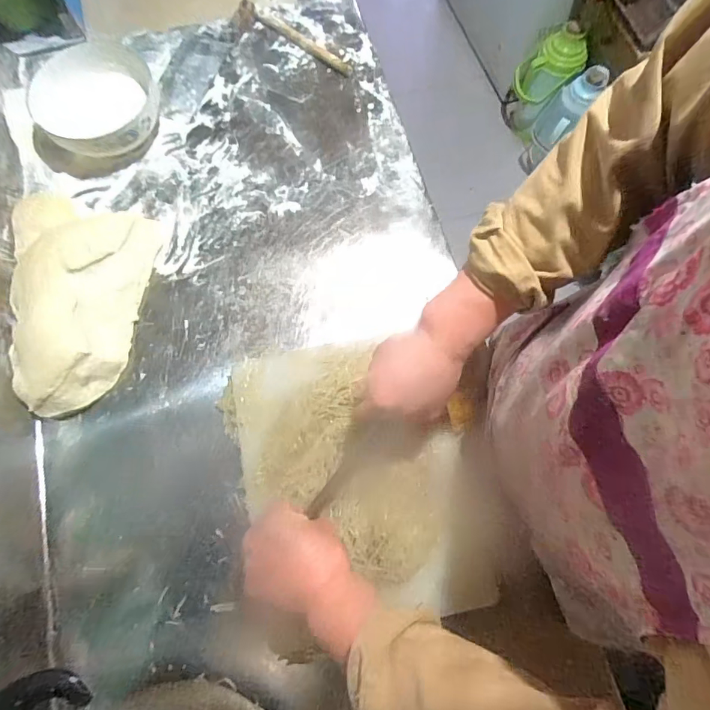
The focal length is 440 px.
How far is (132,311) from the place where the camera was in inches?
24.87

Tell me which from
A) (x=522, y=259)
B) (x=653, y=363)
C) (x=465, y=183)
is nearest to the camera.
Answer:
(x=653, y=363)

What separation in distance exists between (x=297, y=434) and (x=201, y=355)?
0.611 feet

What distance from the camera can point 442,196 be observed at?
1950 millimetres

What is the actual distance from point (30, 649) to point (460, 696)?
478 millimetres

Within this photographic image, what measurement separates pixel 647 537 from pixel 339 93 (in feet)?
2.442

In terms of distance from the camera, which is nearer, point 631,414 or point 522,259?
point 631,414

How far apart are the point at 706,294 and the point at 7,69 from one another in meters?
1.028

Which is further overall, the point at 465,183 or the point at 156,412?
the point at 465,183

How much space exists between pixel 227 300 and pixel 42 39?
0.643m

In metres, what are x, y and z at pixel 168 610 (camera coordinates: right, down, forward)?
(-0.221, 0.302, 0.526)

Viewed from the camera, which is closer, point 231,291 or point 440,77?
point 231,291

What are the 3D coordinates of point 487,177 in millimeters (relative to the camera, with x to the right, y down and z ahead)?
(560, -753, 1881)

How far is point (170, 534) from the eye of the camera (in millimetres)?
559

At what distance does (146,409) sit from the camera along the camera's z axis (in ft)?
1.952

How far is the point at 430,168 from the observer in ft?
6.269

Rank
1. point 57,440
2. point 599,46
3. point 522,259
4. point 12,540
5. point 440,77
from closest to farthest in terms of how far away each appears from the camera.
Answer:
point 522,259
point 12,540
point 57,440
point 599,46
point 440,77

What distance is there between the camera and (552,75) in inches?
56.88

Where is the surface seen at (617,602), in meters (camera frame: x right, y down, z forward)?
(0.176, 0.165, 0.297)

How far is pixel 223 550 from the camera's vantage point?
546 millimetres

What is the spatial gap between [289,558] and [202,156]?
24.36 inches

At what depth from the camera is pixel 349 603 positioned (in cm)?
36.6

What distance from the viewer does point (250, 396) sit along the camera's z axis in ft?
1.867
